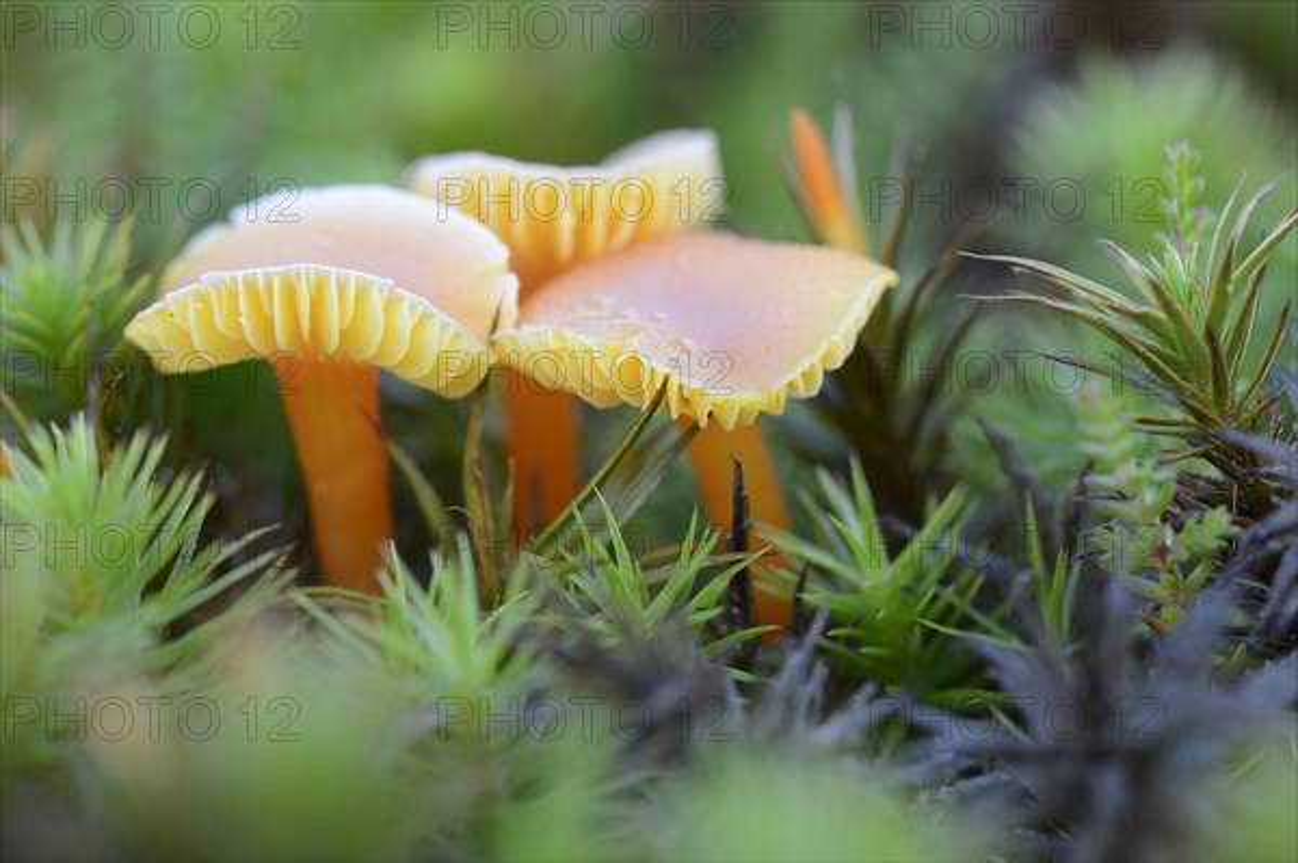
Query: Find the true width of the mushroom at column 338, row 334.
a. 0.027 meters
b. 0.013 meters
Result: a.
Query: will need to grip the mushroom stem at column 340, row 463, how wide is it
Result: 0.006 meters.
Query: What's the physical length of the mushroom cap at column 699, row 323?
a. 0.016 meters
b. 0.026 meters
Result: b.
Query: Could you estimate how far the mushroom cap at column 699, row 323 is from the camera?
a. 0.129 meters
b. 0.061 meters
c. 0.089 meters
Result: a.
